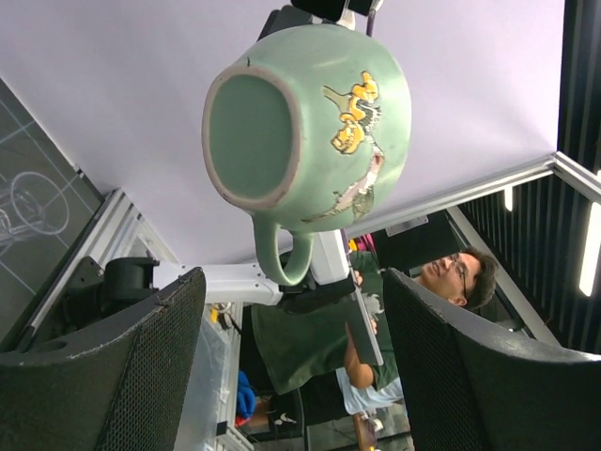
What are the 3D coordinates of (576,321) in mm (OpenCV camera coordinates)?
(2673, 917, 3546)

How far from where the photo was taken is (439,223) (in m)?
0.963

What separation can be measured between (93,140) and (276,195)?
729 millimetres

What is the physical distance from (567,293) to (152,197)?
4035 mm

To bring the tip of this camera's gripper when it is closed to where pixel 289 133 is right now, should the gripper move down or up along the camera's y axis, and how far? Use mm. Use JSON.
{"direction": "up", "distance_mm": 50}

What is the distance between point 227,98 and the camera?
136 millimetres

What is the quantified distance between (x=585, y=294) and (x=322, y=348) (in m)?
3.112

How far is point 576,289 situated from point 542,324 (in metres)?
0.752

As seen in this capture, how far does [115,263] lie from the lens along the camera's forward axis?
52.4 centimetres

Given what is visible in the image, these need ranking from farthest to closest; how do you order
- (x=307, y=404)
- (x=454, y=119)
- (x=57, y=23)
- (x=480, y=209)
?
(x=480, y=209) → (x=307, y=404) → (x=454, y=119) → (x=57, y=23)

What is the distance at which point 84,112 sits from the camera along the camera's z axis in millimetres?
685

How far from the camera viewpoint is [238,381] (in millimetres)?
1197

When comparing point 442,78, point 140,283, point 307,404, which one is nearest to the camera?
point 140,283

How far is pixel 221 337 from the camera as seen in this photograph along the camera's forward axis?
3.329 ft

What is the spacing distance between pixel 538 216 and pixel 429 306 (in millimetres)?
4095

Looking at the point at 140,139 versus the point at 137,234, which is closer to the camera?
the point at 140,139

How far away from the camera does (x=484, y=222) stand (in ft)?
15.080

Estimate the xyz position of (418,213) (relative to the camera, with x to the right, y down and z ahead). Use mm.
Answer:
(283, -33, 891)

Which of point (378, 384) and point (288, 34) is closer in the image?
point (288, 34)

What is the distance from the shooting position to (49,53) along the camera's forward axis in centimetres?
62.0

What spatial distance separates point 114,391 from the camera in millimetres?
75

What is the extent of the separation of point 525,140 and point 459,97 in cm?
20.7

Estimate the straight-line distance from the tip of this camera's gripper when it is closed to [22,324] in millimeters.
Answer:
503

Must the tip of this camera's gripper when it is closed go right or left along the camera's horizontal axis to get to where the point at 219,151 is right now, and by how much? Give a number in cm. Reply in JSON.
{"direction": "left", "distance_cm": 2.8}

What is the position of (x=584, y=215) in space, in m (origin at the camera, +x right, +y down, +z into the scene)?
(2.278, -0.096, 2.932)

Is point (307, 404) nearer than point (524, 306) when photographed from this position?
Yes

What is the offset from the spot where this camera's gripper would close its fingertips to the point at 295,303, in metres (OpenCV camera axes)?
(-0.006, 0.102, 0.439)
